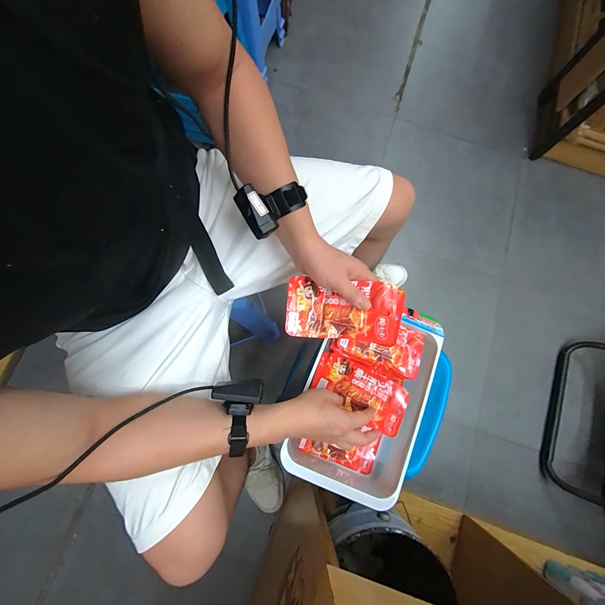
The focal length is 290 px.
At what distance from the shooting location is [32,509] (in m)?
0.899

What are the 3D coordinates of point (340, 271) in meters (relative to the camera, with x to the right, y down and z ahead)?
(0.056, -0.045, 0.428)

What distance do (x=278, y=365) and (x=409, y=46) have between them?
5.200 ft

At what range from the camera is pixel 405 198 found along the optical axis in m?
0.575

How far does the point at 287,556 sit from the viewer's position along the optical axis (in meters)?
0.903

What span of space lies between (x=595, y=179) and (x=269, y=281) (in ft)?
5.504

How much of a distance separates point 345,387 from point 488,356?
840 millimetres

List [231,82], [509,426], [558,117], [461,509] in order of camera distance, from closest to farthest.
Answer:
1. [231,82]
2. [461,509]
3. [509,426]
4. [558,117]

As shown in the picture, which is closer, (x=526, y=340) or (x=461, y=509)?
(x=461, y=509)

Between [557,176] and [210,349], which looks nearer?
[210,349]

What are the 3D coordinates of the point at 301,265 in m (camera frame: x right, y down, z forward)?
(-0.002, -0.056, 0.441)

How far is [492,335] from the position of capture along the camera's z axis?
3.654ft

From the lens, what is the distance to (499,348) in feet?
3.625

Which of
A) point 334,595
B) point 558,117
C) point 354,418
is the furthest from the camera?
point 558,117

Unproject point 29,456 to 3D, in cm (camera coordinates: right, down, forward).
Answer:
(-25.7, 14.5, 27.1)

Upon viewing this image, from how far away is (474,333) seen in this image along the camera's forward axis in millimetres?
1113

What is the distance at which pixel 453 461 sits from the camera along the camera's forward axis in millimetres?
1037

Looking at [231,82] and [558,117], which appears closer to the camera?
[231,82]

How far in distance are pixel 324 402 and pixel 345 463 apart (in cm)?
20.6

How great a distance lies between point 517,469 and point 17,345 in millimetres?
1391

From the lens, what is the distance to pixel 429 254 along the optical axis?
46.19 inches

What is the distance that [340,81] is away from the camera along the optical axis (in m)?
1.408

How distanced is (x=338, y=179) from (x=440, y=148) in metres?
0.983
